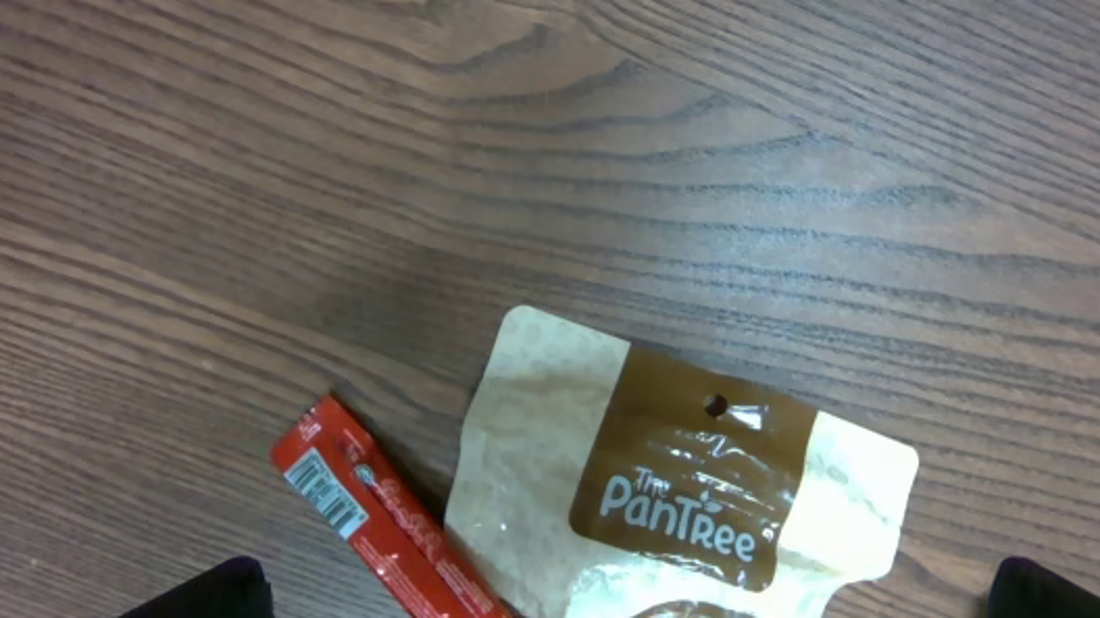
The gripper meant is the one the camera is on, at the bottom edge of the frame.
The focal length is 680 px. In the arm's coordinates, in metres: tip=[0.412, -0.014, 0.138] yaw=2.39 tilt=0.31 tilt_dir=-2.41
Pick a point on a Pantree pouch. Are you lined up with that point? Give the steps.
Pantree pouch: pixel (671, 504)
Spot straight below the gripper: (602, 403)
Error right in the picture ~ 0.023 m
Error up in the picture ~ -0.032 m
Picture right, in the arm's axes = (cos(yaw), sin(yaw)) = (cos(2.39), sin(2.39)) = (-0.731, 0.683)
Picture up, in the arm's axes = (-sin(yaw), cos(yaw)) = (-0.683, -0.731)
Move = error right * picture right + error up * picture up = 0.023 * (-0.731, 0.683) + (-0.032) * (-0.683, -0.731) = (0.005, 0.039) m
Goal = tip + move = (0.412, -0.014) + (0.005, 0.039) = (0.417, 0.025) m
Length of the move = sqrt(0.005**2 + 0.039**2) = 0.039 m
Lined up (within 0.02 m)? 0.039 >= 0.02, so no
